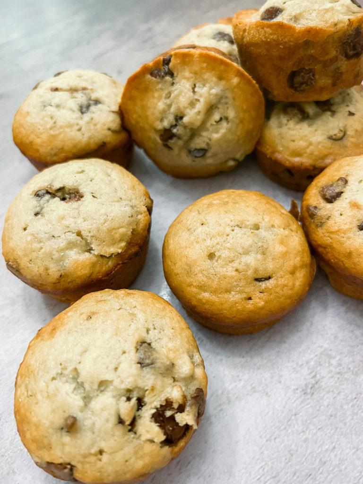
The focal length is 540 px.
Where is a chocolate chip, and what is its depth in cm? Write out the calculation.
Location: (169, 423)
Opposite edges: (160, 405), (177, 441)
Size in the image = sqrt((177 - 160)**2 + (441 - 405)**2) = 40 px
Physical size ~ 1.1 cm
Distance = focal length * physical size / size in the image = 540 * 1.1 / 40 = 14.8 cm
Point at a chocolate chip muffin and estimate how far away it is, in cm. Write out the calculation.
Location: (237, 261)
Opposite edges: (165, 236), (307, 287)
Size in the image = sqrt((307 - 165)**2 + (287 - 236)**2) = 151 px
Physical size ~ 5.0 cm
Distance = focal length * physical size / size in the image = 540 * 5.0 / 151 = 17.9 cm
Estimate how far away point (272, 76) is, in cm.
19.5
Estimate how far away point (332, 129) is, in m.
0.201
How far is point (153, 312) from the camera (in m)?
0.168
